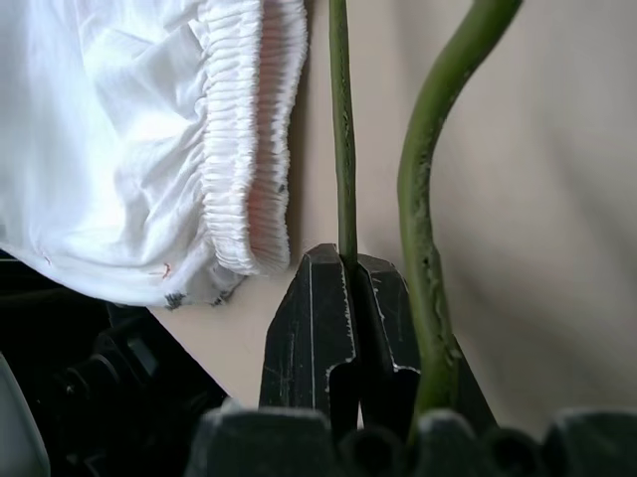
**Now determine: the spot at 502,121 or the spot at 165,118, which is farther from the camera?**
Probably the spot at 165,118.

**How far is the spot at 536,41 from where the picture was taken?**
Roughly 81 mm from the viewpoint.

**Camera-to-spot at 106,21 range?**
154 mm.

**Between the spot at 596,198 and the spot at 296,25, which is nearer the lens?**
Going with the spot at 596,198.

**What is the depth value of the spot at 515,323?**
It's about 90 mm away.

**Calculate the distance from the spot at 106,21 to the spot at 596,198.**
Estimated: 175 mm.

